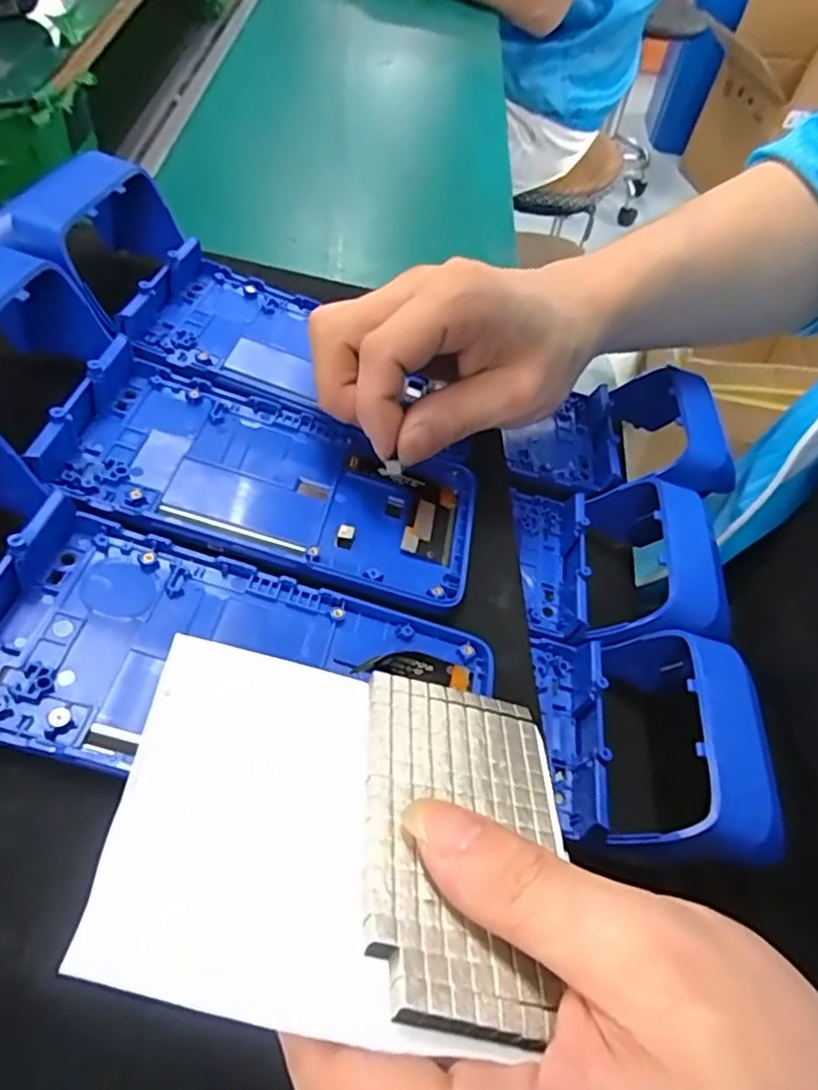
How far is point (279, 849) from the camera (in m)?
0.163
